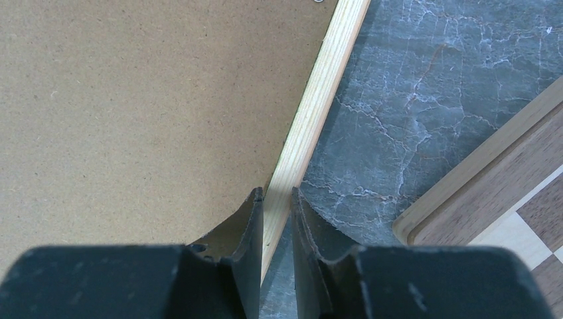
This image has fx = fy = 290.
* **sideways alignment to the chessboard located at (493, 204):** right: 0.110 meters
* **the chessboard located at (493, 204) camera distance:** 0.145 meters
